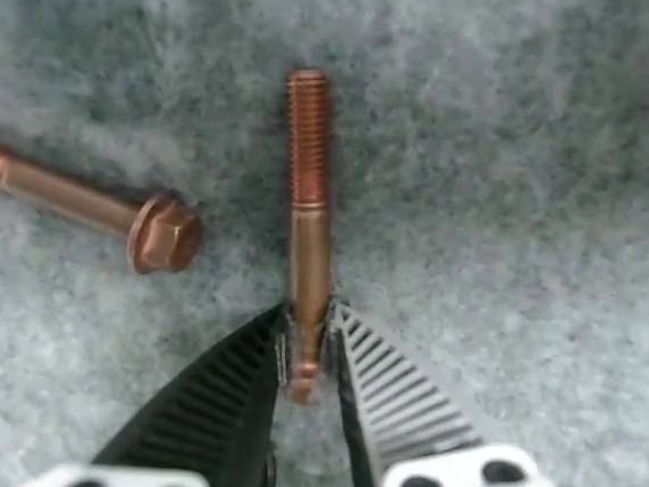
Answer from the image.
Q1. Nearer to camera: the spot at pixel (x=131, y=414), or the spare bolt at (x=87, y=208)? Answer in a sentence.
A1. From the camera's viewpoint, the closer of the spot at pixel (x=131, y=414) and the spare bolt at (x=87, y=208) is the spare bolt at (x=87, y=208).

Q2. How far away from the viewer does the spot at pixel (x=594, y=386) sit? Answer in a sentence.
A2. The spot at pixel (x=594, y=386) has a depth from the camera of 4.8 inches.

Q3. Next, the distance between the copper bolt at (x=308, y=187) and the spare bolt at (x=87, y=208). Answer in a sentence.
A3. From the copper bolt at (x=308, y=187) to the spare bolt at (x=87, y=208) it is 2.0 inches.

Q4. How far away from the viewer does the spot at pixel (x=103, y=335) sit? Answer in a sentence.
A4. In camera coordinates, the spot at pixel (x=103, y=335) has a depth of 5.5 inches.

Q5. In the actual world, the spot at pixel (x=500, y=249) is how far from the spot at pixel (x=415, y=40)? Answer in a sentence.
A5. The Euclidean distance from the spot at pixel (x=500, y=249) to the spot at pixel (x=415, y=40) measures 1.9 inches.

Q6. how far away is the copper bolt at (x=308, y=187) from the camera in this shot
Answer in a sentence.
A6. The copper bolt at (x=308, y=187) appears at a camera distance of 4.3 inches.

